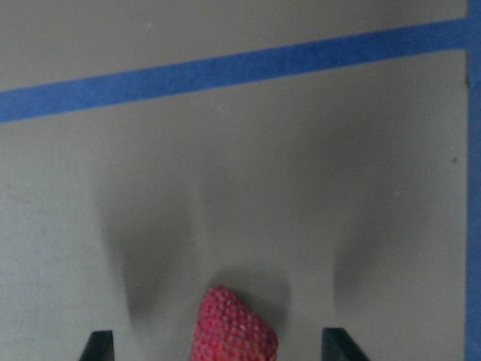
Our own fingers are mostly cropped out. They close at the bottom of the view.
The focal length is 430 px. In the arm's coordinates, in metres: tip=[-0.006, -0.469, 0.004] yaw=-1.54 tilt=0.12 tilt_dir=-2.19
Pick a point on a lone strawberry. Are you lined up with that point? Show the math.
Lone strawberry: pixel (234, 343)
Spot straight below the gripper: (216, 347)
Offset right in the image ~ 0.004 m
Offset up in the image ~ 0.009 m
Image right, in the arm's axes = (cos(yaw), sin(yaw)) = (cos(-1.54), sin(-1.54)) = (0.031, -1.000)
Image up, in the arm's axes = (-sin(yaw), cos(yaw)) = (1.000, 0.031)
Move = offset right * image right + offset up * image up = 0.004 * (0.031, -1.000) + 0.009 * (1.000, 0.031) = (0.009, -0.004) m
New position = tip + move = (-0.006, -0.469) + (0.009, -0.004) = (0.003, -0.473) m
Length of the move = sqrt(0.009**2 + (-0.004)**2) = 0.010 m
Lined up (within 0.02 m)? 0.010 < 0.02, so yes
